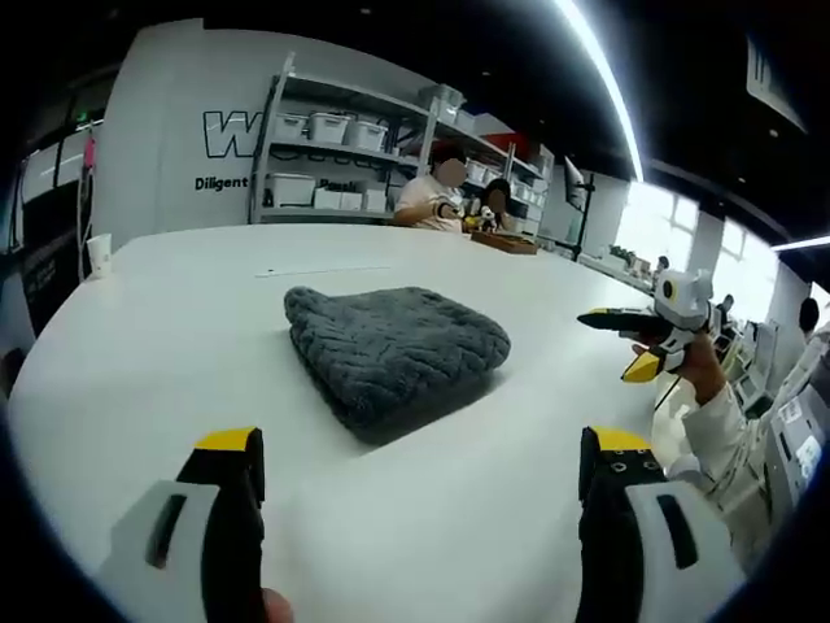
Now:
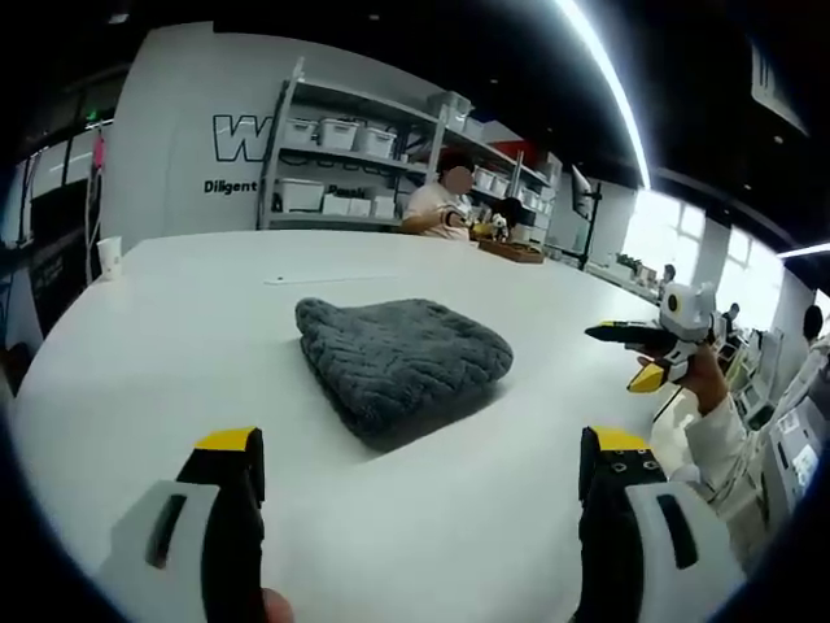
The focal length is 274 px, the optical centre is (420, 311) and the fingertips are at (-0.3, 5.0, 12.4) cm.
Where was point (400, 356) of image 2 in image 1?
[393, 344]
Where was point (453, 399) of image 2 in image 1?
[449, 387]
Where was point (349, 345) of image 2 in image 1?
[340, 334]
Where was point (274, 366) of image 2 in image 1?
[264, 359]
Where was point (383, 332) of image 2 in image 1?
[375, 320]
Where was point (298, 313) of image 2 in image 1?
[287, 302]
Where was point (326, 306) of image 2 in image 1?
[316, 295]
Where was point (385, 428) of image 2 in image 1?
[378, 420]
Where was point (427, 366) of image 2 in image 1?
[421, 354]
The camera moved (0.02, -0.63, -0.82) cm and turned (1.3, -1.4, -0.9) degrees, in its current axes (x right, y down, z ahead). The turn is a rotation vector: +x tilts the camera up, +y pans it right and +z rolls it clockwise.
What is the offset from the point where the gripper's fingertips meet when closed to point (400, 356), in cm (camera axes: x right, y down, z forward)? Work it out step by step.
Match in image 1: (393, 344)
Lens distortion: small
Without the rotation = (393, 344) rotated by (-1.3, 1.4, 0.9) degrees = (399, 350)
Shift in y = 350 - 356 = -6 px, too small to triangulate
Estimated depth ≈ 24.0 cm
Right of the camera = (x - centre x) * depth / focal length = (400 - 420) * 24.0 / 274 = -1.8 cm
Down from the camera = (y - centre y) * depth / focal length = (356 - 311) * 24.0 / 274 = 3.9 cm
Offset = (right, down, depth) - fingertips = (-1.8, 3.9, 24.0) - (-0.3, 5.0, 12.4) = (-1.5, -1.1, 11.6) cm
Between the fingers? no
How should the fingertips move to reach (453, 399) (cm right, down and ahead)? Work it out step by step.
Match in image 1: (449, 387)
Lens distortion: small
Without the rotation = (449, 387) rotated by (-1.3, 1.4, 0.9) degrees = (455, 394)
Shift in y = 394 - 399 = -5 px, too small to triangulate
Estimated depth ≈ 23.0 cm
Right of the camera ≈ 2.9 cm
Down from the camera ≈ 7.7 cm
Offset = (right, down, depth) - fingertips = (2.9, 7.7, 23.0) - (-0.3, 5.0, 12.4) = (3.2, 2.7, 10.6) cm
Between the fingers? no
